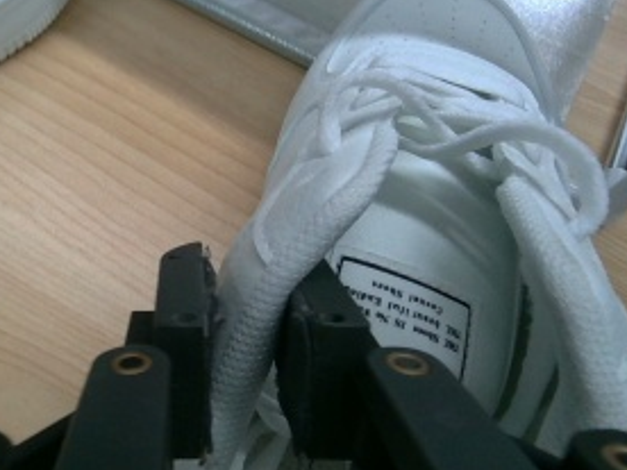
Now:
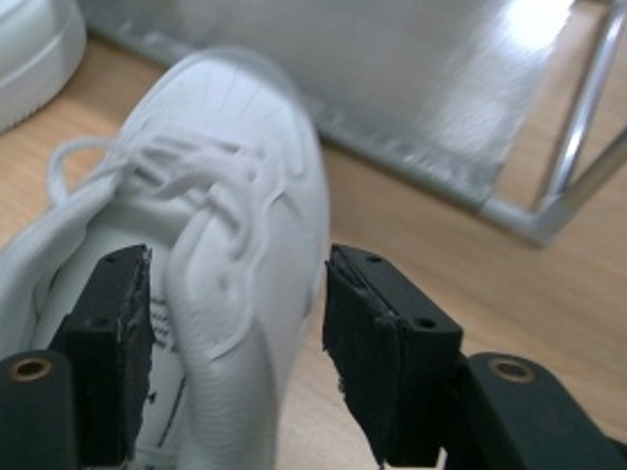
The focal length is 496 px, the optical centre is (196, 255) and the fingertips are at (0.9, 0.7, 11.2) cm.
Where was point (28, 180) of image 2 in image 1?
[14, 131]
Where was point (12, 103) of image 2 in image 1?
out of view
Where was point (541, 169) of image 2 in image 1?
[602, 136]
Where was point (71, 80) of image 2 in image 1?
[64, 11]
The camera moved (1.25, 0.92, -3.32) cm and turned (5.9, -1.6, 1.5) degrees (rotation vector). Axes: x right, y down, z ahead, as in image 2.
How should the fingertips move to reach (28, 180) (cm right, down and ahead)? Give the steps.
In image 1: (14, 131)
Lens distortion: small
With the camera's turn undone = (14, 131) rotated by (-5.9, 1.6, -1.5) degrees = (30, 189)
Shift in y = 189 - 180 = 9 px, too small to triangulate
Depth ≈ 26.3 cm
Right of the camera = (x - centre x) * depth / focal length = (28 - 196) * 26.3 / 496 = -8.9 cm
Down from the camera = (y - centre y) * depth / focal length = (180 - 255) * 26.3 / 496 = -4.0 cm
Offset = (right, down, depth) - fingertips = (-8.9, -4.0, 26.3) - (0.9, 0.7, 11.2) = (-9.8, -4.7, 15.1) cm
Would the fingertips close on that exact spot? no
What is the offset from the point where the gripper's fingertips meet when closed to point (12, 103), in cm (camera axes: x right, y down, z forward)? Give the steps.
In image 1: out of view, so can't triangulate
Depth ≈ 27.3 cm
Right of the camera ≈ -10.2 cm
Down from the camera ≈ -8.5 cm
Offset = (right, down, depth) - fingertips = (-10.2, -8.5, 27.3) - (0.9, 0.7, 11.2) = (-11.1, -9.2, 16.1) cm
Would the fingertips close on that exact spot? no
